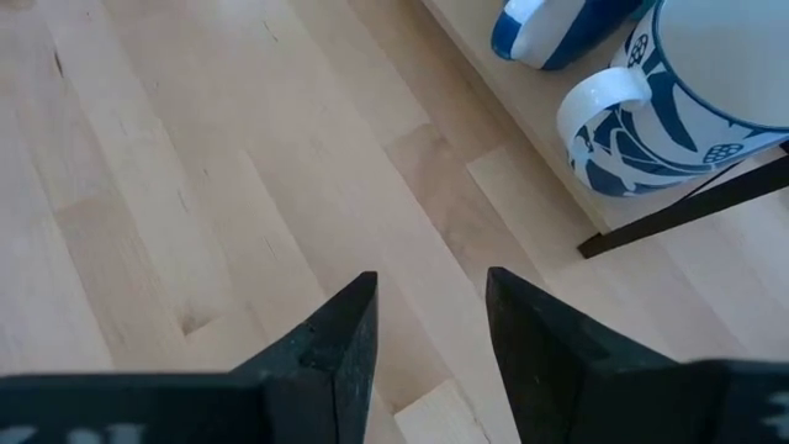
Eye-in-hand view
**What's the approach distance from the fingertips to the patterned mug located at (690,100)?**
about 3.0 inches

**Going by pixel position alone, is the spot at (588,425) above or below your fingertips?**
below

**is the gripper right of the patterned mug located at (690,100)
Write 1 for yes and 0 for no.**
0

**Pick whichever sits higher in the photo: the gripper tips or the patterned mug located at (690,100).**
the patterned mug located at (690,100)

